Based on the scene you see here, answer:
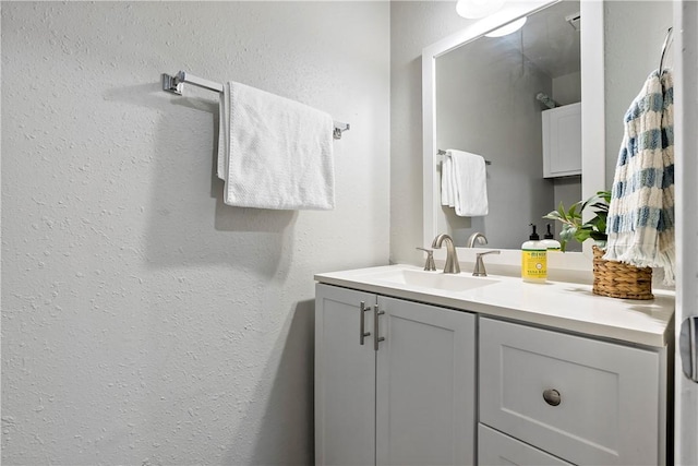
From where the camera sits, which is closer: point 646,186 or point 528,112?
point 646,186

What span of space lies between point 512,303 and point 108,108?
1.07m

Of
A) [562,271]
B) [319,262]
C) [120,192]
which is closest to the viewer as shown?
[120,192]

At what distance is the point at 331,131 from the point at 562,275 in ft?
2.89

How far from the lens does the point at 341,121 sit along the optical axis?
1466mm

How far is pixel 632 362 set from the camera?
62 cm

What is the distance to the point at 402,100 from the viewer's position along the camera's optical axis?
1.61 m

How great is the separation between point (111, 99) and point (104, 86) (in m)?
0.03

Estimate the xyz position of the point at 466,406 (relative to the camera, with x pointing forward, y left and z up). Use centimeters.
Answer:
(84, -27, -40)

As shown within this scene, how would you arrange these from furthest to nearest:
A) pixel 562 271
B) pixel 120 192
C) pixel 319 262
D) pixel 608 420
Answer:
1. pixel 319 262
2. pixel 562 271
3. pixel 120 192
4. pixel 608 420

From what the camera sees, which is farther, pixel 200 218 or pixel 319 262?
pixel 319 262

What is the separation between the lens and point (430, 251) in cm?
139

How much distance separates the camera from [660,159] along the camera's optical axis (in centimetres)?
70

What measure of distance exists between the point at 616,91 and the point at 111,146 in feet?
4.48

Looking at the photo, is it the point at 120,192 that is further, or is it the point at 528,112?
the point at 528,112

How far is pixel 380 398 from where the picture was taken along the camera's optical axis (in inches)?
40.9

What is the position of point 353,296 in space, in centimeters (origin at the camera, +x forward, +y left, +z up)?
(112, -1, -19)

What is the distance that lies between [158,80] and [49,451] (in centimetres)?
95

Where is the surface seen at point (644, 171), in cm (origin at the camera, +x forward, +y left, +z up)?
(71, -56, 12)

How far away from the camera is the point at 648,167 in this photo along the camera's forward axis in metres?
0.70

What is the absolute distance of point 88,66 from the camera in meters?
0.89

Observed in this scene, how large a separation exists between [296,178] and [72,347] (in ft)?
2.39

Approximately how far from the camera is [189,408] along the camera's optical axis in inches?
42.4
